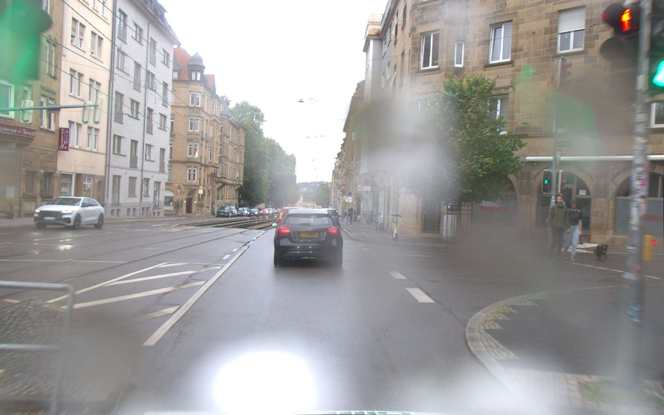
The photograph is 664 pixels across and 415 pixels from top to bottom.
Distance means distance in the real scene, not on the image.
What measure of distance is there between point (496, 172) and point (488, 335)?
17846mm

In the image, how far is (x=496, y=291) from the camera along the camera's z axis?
9721 mm

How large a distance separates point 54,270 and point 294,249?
5.22 m

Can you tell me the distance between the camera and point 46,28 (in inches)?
170

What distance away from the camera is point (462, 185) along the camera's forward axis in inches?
882

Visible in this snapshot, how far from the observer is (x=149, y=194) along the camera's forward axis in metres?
59.1

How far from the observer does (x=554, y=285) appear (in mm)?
10261

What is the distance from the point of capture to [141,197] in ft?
184

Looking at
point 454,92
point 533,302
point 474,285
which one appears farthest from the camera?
point 454,92

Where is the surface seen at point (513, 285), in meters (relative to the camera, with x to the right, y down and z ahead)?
(3.24, 1.43, 10.31)

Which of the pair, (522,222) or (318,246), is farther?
(522,222)

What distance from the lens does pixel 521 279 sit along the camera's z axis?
11.1m

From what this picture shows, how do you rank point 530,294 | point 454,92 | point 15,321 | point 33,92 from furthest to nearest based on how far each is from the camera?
1. point 33,92
2. point 454,92
3. point 530,294
4. point 15,321

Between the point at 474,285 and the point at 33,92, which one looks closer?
the point at 474,285

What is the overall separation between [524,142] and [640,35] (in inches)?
782

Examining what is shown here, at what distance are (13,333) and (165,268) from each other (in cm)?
714

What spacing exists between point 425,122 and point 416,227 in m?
9.12

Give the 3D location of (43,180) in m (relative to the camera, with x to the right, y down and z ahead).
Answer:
(-19.82, -1.50, 37.58)

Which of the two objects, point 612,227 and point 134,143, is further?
point 134,143

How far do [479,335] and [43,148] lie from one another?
37.0m

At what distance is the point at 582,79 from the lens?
82.4 feet

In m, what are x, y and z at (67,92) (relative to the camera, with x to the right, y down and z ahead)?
(-19.17, -7.58, 39.61)

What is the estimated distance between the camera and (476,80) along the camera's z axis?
2899 centimetres
